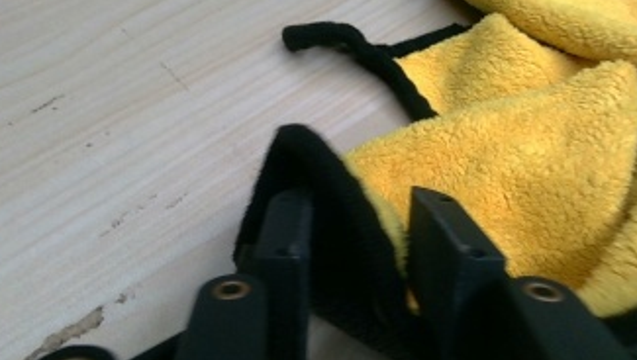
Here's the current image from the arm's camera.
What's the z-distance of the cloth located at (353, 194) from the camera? Approximately 96mm.
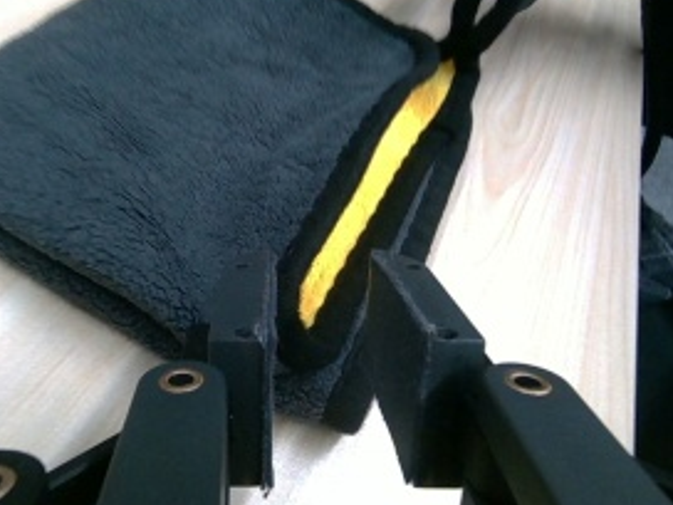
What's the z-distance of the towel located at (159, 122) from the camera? Approximately 185mm.
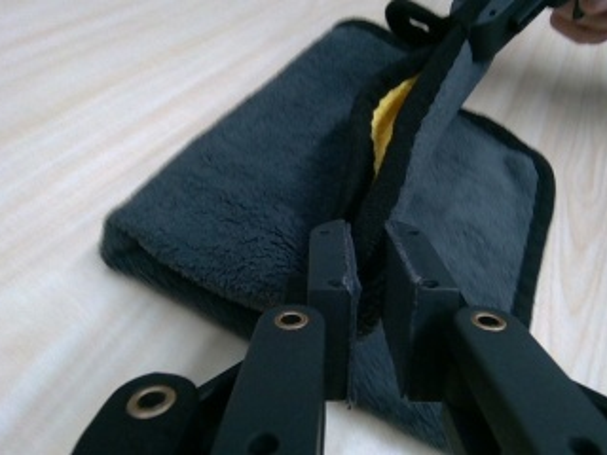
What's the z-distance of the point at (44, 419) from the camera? Approximately 126mm.
